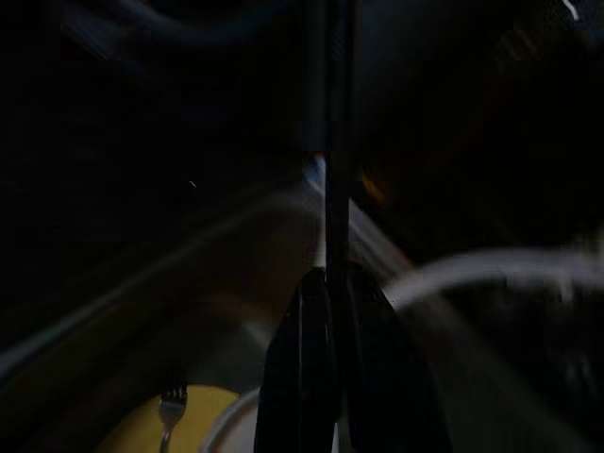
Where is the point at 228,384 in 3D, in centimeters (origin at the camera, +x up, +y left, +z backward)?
(-16.2, 7.0, -37.7)

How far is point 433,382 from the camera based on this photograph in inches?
2.80

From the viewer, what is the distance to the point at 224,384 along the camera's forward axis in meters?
0.379

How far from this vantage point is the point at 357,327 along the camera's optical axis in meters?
0.078

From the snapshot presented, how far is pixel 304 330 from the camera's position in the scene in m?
0.079

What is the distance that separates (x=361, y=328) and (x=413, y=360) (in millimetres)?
11

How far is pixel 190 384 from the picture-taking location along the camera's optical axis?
354mm

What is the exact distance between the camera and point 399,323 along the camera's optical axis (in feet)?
0.265

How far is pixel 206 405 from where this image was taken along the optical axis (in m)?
0.346

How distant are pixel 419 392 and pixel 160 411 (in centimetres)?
32.8

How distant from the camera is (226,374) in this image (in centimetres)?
37.8

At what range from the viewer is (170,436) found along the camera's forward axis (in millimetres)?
323

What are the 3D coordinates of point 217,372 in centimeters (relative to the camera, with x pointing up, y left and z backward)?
(-14.8, 8.1, -37.2)

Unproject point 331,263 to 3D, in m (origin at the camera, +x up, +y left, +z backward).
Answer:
(-0.011, -0.008, -0.098)
